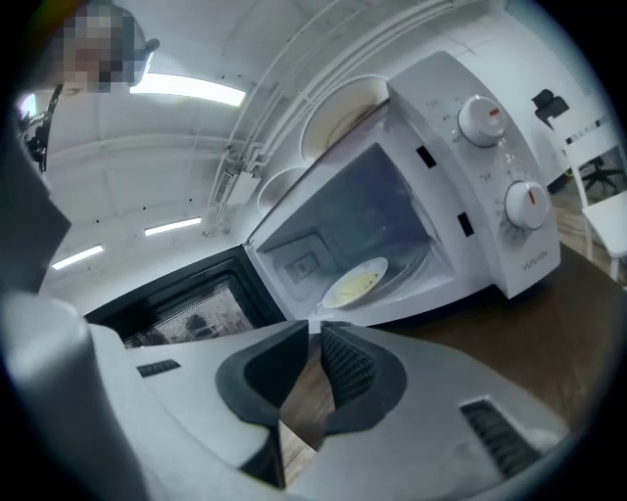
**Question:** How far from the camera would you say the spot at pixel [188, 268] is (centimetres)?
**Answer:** 20.5 cm

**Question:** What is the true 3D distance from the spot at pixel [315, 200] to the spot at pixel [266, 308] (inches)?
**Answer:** 8.6 in

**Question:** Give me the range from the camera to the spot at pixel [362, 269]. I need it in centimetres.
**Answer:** 29.4 cm

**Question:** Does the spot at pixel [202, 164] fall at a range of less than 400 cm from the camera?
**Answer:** yep

